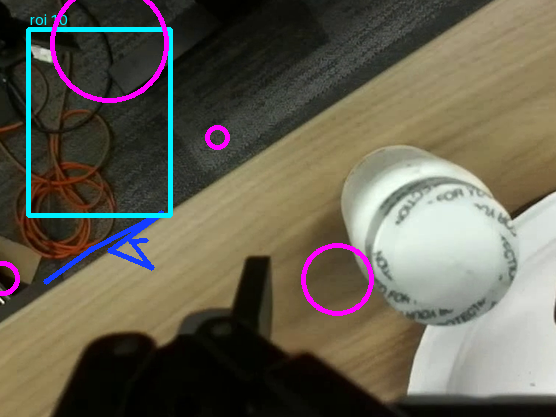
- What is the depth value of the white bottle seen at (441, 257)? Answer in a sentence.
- Seen from the camera, the white bottle seen at (441, 257) lies at a depth of 140 millimeters.
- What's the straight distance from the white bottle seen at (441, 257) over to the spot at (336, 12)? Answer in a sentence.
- In the real scene, the white bottle seen at (441, 257) and the spot at (336, 12) are separated by 1178 millimeters, point to point.
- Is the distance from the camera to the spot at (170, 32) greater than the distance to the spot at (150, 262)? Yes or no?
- Yes
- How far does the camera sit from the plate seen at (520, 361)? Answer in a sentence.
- In this image, the depth of the plate seen at (520, 361) is roughly 232 millimeters.
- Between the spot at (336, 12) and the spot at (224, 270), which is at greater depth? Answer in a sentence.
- Of the two, the spot at (336, 12) and the spot at (224, 270), the farther is the spot at (336, 12).
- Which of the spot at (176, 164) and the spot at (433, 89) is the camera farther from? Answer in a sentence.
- In terms of distance to the camera, between the spot at (176, 164) and the spot at (433, 89) the larger belongs to the spot at (176, 164).
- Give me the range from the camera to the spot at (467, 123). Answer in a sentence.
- In this image, the depth of the spot at (467, 123) is roughly 215 millimeters.
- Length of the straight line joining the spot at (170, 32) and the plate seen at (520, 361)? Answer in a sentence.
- A straight line from the spot at (170, 32) to the plate seen at (520, 361) would be 1118 millimeters long.
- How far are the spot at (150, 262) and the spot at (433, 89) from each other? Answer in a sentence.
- distance from the spot at (150, 262) to the spot at (433, 89) is roughly 137 millimeters
